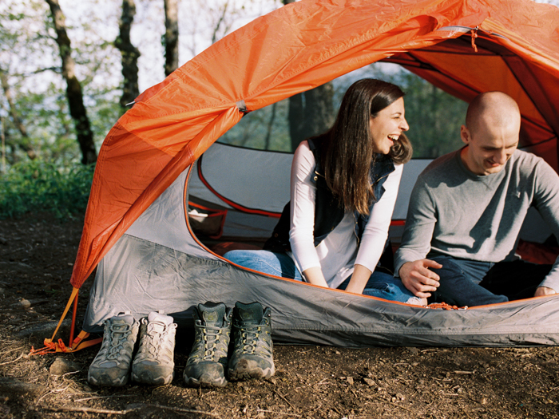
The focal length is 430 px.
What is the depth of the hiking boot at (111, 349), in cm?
136.8
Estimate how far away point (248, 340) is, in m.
1.402
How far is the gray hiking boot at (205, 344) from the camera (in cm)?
139.0
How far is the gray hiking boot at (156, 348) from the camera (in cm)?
137.4
